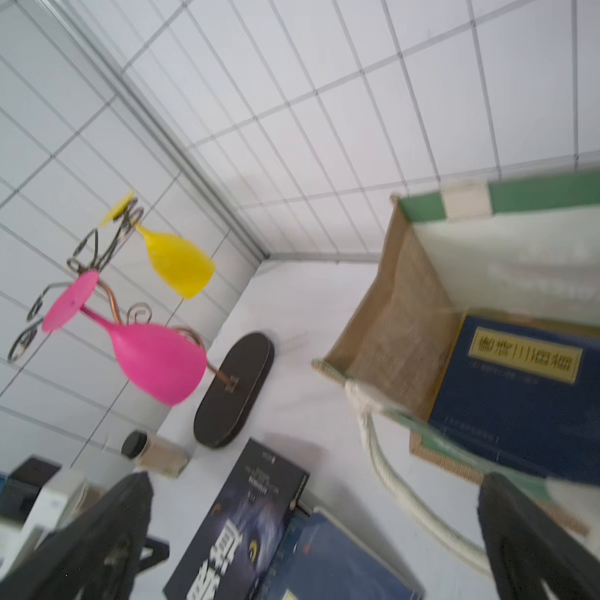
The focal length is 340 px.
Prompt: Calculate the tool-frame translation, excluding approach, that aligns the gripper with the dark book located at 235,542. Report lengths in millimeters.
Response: left by 102 mm, then down by 361 mm

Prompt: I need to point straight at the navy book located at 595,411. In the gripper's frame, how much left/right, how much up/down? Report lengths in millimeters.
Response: right by 239 mm, then down by 120 mm

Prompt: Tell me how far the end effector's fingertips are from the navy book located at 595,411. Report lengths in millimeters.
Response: roughly 310 mm

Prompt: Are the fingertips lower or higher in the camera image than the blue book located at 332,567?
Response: higher

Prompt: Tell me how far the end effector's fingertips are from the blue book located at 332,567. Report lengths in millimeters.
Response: roughly 338 mm

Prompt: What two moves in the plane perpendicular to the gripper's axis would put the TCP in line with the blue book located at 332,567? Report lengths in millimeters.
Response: right by 18 mm, then down by 308 mm

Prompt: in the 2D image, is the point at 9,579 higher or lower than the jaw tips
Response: lower

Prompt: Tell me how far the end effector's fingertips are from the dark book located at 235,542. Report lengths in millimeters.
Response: roughly 421 mm

